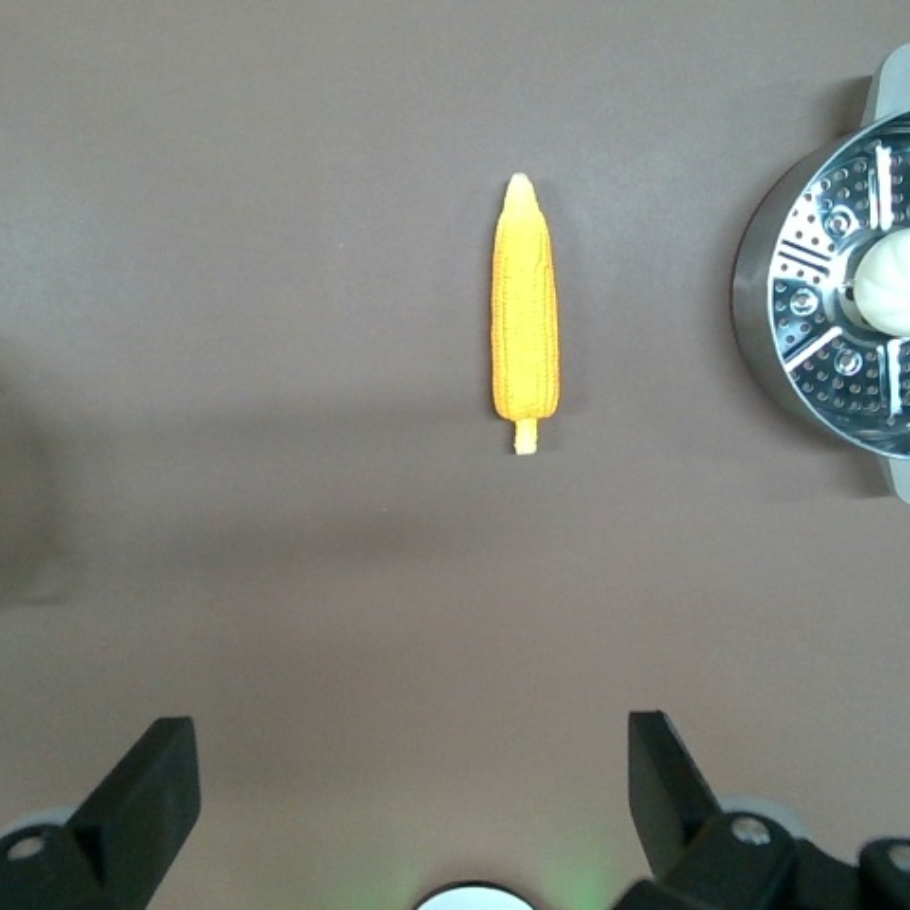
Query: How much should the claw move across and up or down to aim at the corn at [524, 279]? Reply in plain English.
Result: Aligning the claw with the corn at [524, 279] in the tool frame takes 5.9 cm to the right and 14.5 cm up.
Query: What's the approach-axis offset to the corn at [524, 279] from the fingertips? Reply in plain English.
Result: Depth-wise, along the approach, the corn at [524, 279] lies in front of the fingers by 38.8 cm.
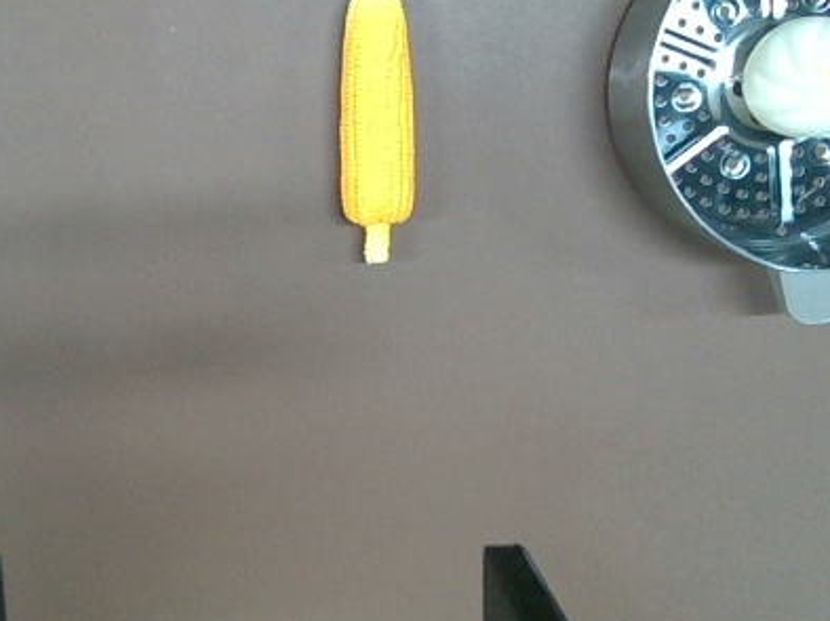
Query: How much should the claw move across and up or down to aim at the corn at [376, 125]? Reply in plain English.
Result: Aligning the claw with the corn at [376, 125] in the tool frame takes 6.5 cm to the right and 10.7 cm up.
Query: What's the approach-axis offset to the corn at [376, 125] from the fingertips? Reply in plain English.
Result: Depth-wise, along the approach, the corn at [376, 125] lies in front of the fingers by 39.0 cm.
